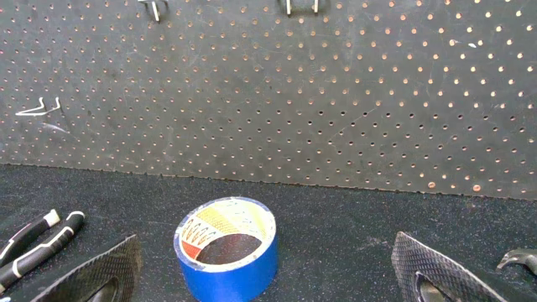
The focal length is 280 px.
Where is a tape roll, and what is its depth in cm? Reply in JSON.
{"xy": [224, 238], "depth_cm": 30.3}
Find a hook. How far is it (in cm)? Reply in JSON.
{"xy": [27, 113], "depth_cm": 41.2}
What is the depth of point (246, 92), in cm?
33.8
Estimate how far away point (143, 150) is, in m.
0.404
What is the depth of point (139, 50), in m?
0.340
